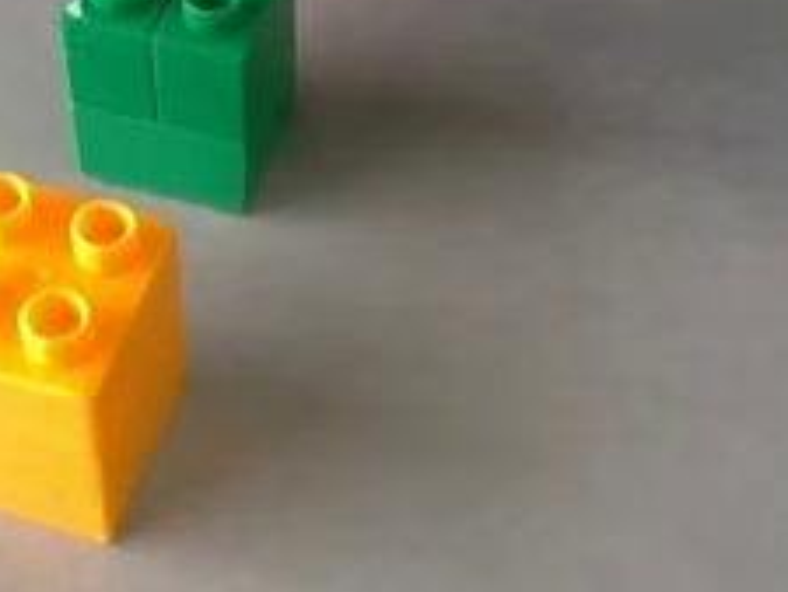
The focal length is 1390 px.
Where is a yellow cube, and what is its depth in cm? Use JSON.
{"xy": [64, 390], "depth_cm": 17.4}
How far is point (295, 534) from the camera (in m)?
0.193
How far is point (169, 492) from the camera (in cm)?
19.7
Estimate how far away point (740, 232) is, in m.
0.234
